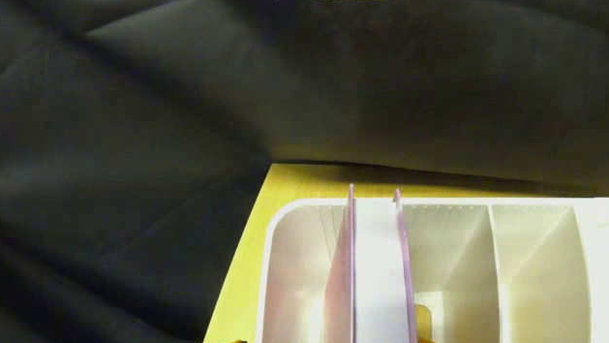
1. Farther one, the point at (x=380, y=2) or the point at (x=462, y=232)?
The point at (x=462, y=232)
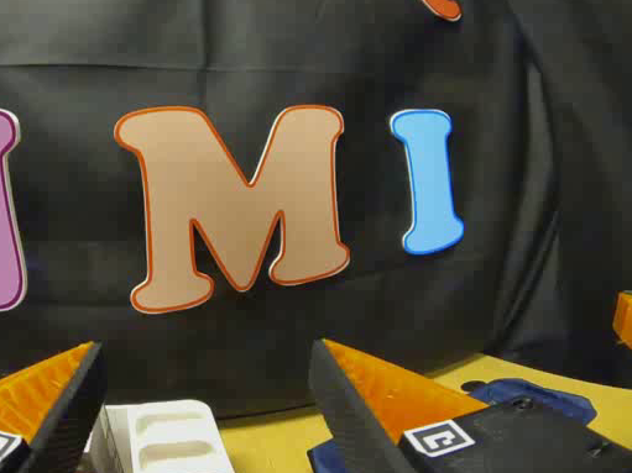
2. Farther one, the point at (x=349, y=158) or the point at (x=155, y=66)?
The point at (x=349, y=158)
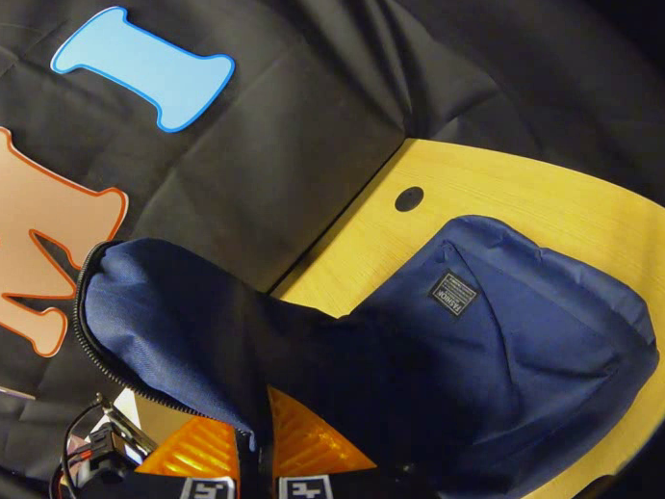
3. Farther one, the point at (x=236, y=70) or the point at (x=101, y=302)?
The point at (x=236, y=70)
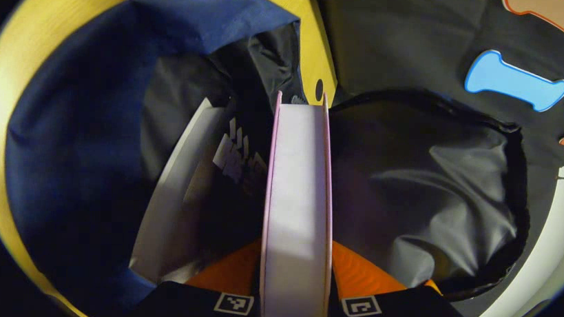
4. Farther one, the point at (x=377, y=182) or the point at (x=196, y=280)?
The point at (x=377, y=182)
